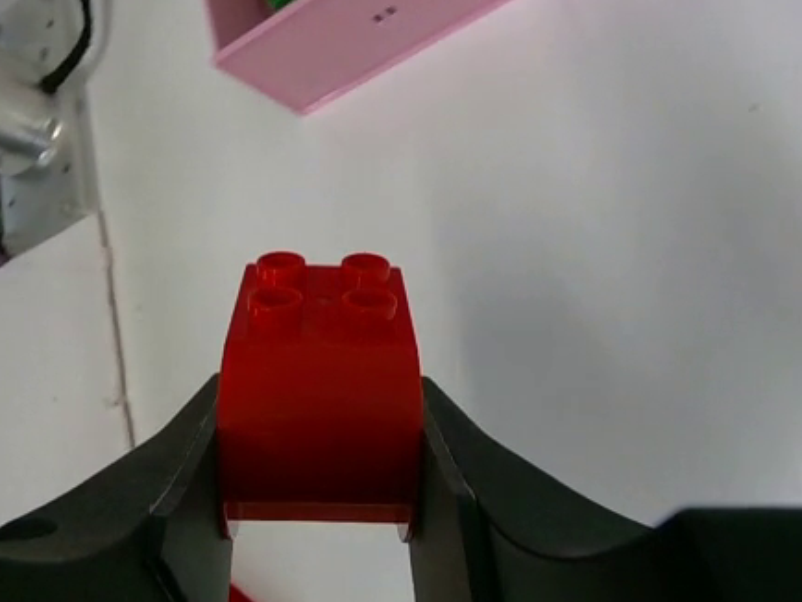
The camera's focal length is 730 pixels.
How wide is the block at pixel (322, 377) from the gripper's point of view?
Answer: Something like 3.1 centimeters.
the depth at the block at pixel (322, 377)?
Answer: It's roughly 11.3 centimeters from the lens.
